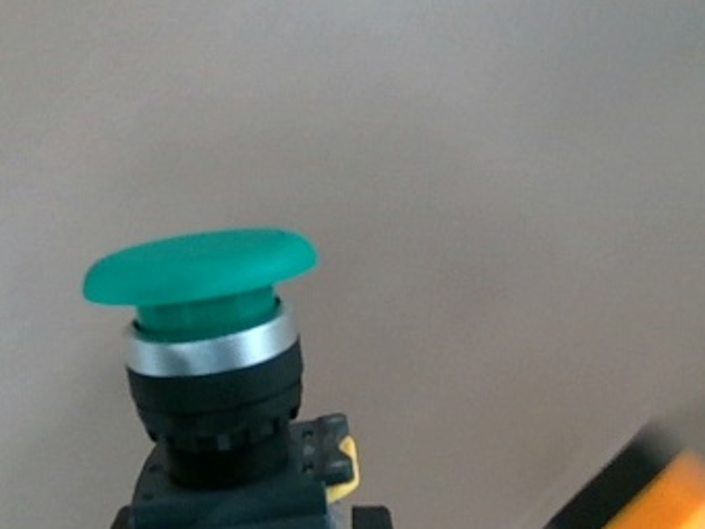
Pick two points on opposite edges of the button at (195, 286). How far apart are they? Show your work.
Real span ~ 3.7 cm
Edge pixels: (91, 301), (310, 270)
Span in pixels = sqrt((310 - 91)**2 + (301 - 270)**2) = 221 px
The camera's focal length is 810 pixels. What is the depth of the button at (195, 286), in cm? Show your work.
Depth = focal length * real span / span in pixels = 810 * 3.7 / 221 = 13.6 cm
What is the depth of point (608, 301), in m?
0.35
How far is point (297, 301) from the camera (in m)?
0.35
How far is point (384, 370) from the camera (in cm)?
36.1
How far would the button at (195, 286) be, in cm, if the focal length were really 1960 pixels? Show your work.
Depth = focal length * real span / span in pixels = 1960 * 3.7 / 221 = 32.8 cm
